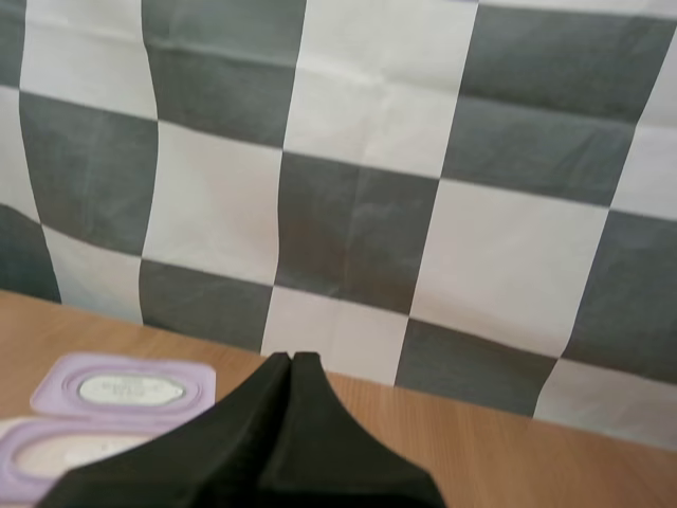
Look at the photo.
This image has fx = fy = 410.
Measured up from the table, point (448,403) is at 0.0 centimeters.
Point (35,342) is 0.0 centimeters above the table.
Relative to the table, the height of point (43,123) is 20.8 centimeters.
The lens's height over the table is 26.8 centimeters.
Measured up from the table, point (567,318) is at 12.6 centimeters.
